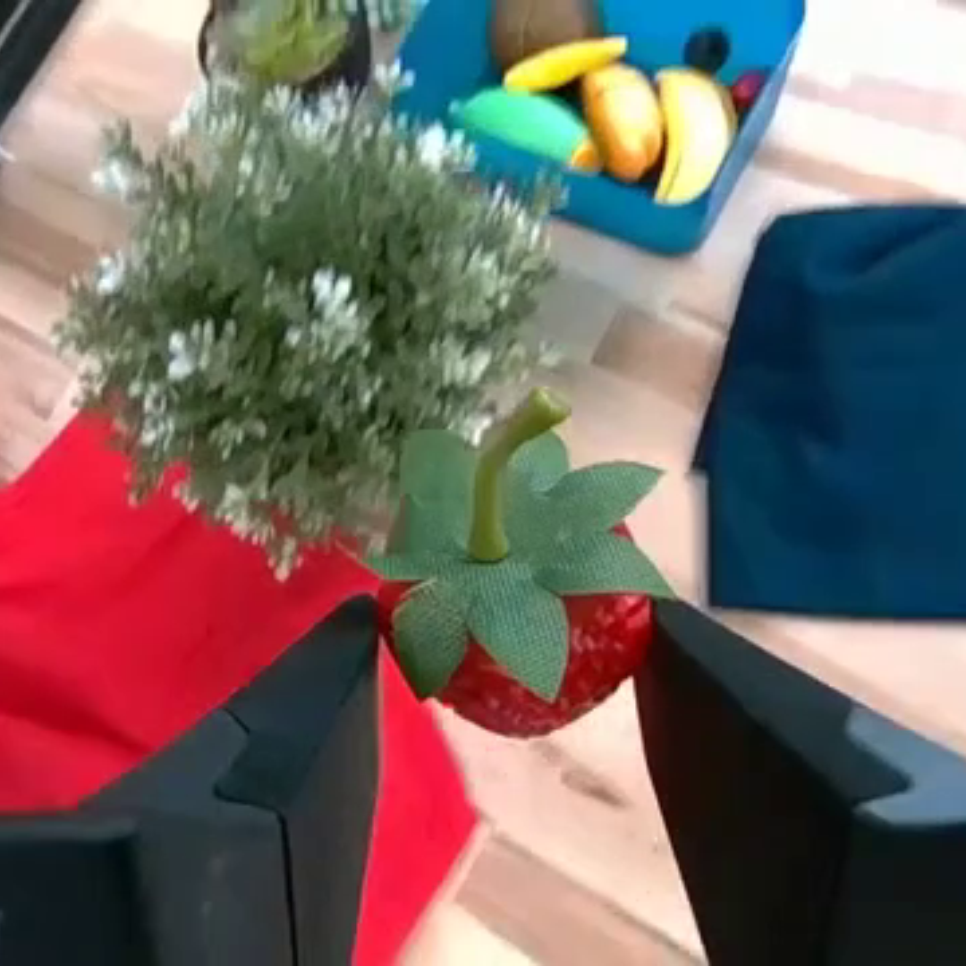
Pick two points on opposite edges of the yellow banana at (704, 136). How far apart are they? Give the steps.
Actual span ≈ 3.4 cm
Opposite edges: (664, 136), (733, 136)
Apparent span = 733 - 664 = 69 px
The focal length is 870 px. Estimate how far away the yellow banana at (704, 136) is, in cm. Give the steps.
Distance = focal length * actual span / apparent span = 870 * 3.4 / 69 = 42.9 cm
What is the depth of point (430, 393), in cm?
29.9
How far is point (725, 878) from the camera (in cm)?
7.8
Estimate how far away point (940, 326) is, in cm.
39.5
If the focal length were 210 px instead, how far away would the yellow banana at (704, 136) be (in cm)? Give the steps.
Distance = focal length * actual span / apparent span = 210 * 3.4 / 69 = 10.3 cm
